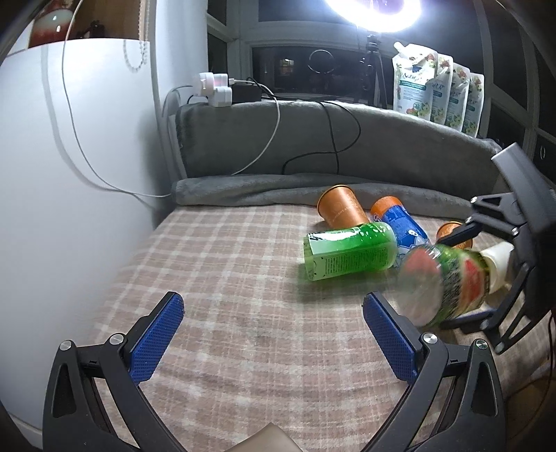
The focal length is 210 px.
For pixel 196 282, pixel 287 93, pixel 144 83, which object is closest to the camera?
pixel 196 282

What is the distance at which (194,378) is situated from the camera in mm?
163

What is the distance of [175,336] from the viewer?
0.660ft

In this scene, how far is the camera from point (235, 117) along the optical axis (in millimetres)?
378

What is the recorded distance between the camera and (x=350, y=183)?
40.9 cm

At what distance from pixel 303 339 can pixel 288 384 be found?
2.06 inches

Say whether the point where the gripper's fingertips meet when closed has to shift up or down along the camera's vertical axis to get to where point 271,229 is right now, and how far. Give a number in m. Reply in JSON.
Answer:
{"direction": "up", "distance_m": 0.037}

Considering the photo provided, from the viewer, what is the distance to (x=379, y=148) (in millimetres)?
375

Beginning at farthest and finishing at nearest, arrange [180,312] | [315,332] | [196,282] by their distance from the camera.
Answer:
[196,282] > [315,332] > [180,312]

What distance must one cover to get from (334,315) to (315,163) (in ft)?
0.988

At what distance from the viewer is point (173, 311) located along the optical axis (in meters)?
0.094

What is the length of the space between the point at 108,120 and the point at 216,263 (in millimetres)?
316

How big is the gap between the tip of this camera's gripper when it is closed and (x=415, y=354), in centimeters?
9.2

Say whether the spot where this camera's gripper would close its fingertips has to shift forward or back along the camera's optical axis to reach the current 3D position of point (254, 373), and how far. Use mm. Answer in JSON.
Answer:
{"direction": "forward", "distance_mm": 43}

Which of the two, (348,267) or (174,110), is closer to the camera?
(348,267)

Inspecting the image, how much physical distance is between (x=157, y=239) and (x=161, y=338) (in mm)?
313

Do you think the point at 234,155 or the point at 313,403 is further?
the point at 234,155

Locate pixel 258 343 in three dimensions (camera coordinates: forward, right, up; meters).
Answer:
(0.201, -0.017, -0.117)

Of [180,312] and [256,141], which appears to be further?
[256,141]

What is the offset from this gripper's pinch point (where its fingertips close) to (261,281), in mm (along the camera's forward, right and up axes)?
(140, -16, -30)

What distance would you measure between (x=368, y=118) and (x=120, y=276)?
1.708 feet

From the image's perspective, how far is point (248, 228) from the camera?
1.196 ft

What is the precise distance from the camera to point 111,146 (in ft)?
0.892

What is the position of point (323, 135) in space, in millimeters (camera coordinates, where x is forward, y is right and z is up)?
(378, 96, 185)

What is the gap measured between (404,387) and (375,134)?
1.369 ft

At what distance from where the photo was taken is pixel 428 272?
0.151 m

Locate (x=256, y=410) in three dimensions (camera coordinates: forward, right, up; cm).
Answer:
(14.1, -1.5, -16.1)
